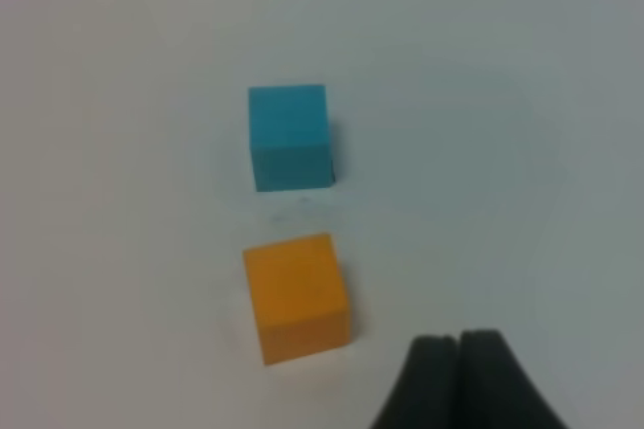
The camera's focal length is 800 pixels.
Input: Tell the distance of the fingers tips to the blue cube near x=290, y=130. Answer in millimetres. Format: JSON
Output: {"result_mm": 307}
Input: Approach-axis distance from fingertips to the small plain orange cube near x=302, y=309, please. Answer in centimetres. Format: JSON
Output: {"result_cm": 20.3}
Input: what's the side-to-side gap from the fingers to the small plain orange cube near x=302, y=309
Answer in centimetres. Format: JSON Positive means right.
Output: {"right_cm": -4.9}
